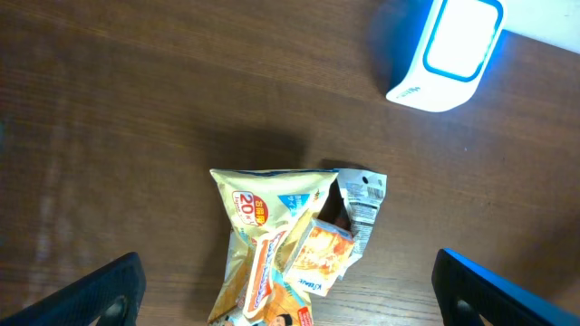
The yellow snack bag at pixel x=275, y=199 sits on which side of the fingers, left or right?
left

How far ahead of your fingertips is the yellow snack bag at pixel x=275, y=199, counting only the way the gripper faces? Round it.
7 inches

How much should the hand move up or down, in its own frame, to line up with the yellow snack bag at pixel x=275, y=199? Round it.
3 inches down

